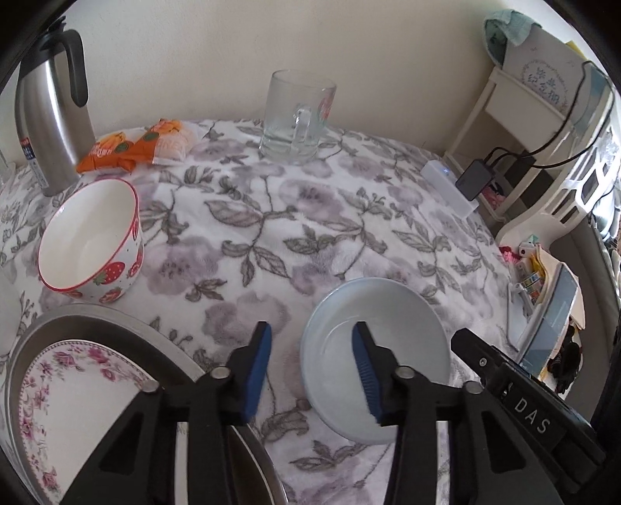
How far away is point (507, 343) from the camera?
8.95 inches

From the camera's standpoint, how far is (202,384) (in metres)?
0.070

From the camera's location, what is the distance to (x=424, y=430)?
48mm

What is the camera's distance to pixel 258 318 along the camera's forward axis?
0.606ft

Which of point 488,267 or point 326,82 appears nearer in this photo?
point 326,82

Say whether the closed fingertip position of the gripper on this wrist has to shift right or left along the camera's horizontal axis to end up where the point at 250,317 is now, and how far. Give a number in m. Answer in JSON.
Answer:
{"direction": "left", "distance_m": 0.047}

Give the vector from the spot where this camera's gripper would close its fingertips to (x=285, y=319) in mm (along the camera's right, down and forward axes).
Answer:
(-19, 7, 59)

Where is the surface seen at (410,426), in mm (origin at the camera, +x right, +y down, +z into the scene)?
(28, 44, 51)

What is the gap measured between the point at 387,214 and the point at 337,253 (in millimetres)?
99

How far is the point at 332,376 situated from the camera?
0.566 ft

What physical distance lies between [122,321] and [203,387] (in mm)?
81

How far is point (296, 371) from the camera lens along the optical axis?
6.70 inches

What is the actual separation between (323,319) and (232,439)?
0.091 m

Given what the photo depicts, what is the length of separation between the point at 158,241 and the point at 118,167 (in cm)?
14.4

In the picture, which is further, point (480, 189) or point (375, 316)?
point (480, 189)

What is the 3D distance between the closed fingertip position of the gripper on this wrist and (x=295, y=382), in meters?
0.064

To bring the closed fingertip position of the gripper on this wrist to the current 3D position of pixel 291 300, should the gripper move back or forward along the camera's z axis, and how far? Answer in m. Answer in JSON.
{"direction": "forward", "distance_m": 0.068}

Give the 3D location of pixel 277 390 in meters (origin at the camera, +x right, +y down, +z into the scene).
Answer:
(-0.024, 0.092, 0.160)

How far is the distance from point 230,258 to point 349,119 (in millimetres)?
375

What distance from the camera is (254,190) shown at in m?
0.249

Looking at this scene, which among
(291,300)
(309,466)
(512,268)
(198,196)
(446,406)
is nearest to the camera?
(446,406)

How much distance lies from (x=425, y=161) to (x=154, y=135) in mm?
467

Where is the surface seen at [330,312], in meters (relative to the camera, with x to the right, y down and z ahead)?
(0.014, 0.030, 0.154)

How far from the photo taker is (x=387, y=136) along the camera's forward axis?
0.442m

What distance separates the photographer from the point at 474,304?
0.799ft

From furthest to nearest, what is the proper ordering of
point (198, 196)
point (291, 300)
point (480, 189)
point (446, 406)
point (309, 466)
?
point (480, 189), point (198, 196), point (291, 300), point (309, 466), point (446, 406)
